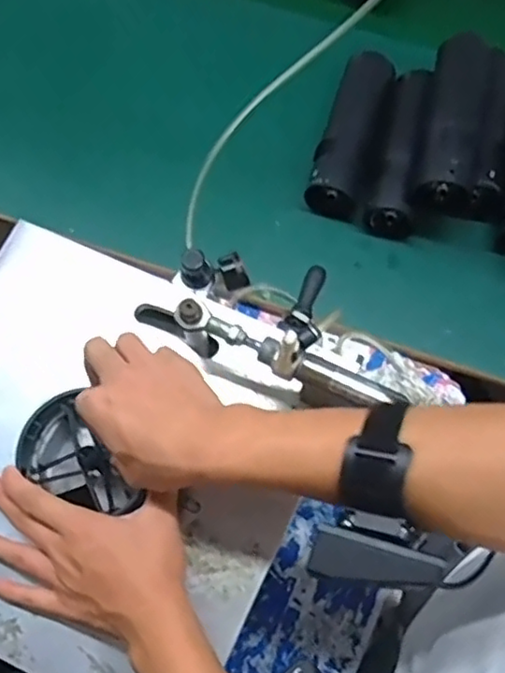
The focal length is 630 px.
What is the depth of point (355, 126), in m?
0.63
